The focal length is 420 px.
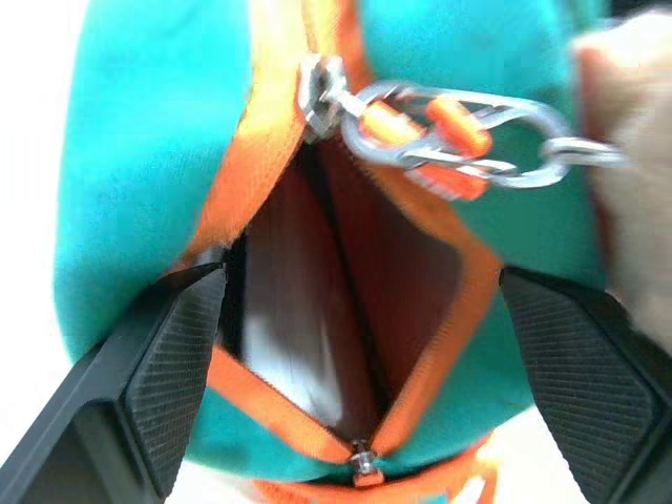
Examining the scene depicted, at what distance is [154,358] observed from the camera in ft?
0.21

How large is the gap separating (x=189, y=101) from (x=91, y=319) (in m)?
0.04

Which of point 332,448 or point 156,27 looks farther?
point 332,448

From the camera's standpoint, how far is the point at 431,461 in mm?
137

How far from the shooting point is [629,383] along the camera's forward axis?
0.06 metres

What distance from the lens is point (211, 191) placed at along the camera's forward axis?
0.08 meters

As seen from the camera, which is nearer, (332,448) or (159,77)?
(159,77)

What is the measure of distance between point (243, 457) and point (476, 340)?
0.07m

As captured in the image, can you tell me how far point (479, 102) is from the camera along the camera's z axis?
74 mm

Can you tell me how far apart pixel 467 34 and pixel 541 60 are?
0.01 meters

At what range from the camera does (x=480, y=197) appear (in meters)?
0.08

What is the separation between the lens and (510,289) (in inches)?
3.62

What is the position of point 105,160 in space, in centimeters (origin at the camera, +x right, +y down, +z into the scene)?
(-4.2, -1.7, 7.4)

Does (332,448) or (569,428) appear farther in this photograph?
(332,448)

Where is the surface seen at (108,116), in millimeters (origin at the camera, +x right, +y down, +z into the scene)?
(-42, -25, 75)

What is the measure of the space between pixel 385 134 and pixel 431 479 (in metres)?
0.12

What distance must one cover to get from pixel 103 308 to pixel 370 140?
59 mm

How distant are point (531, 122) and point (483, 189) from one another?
0.047ft

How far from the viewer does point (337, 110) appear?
0.259ft

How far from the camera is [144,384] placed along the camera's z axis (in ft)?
0.20

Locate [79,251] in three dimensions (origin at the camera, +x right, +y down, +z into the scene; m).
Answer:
(-0.046, 0.000, 0.073)
